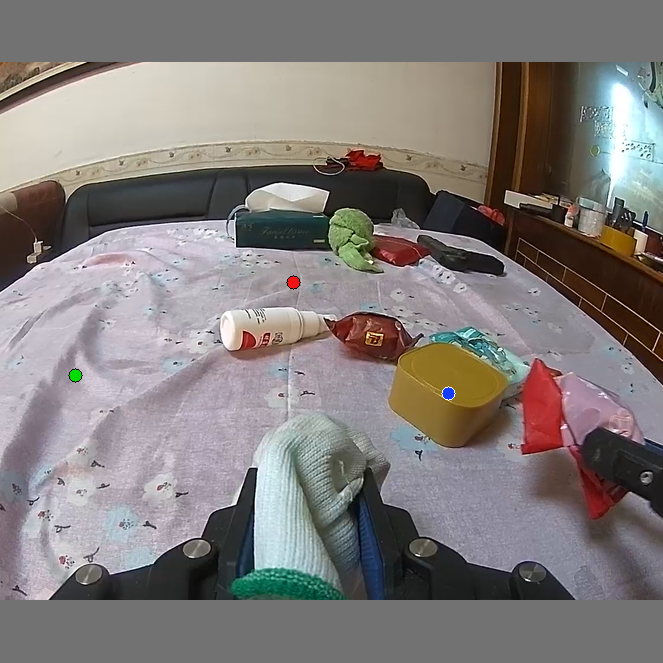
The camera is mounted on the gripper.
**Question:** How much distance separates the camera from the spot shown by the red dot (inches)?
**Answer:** 16.5 in.

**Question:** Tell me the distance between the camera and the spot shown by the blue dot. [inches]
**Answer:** Its depth is about 7.7 in.

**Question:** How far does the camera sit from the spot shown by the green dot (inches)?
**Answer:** The spot shown by the green dot sits about 8.6 in away.

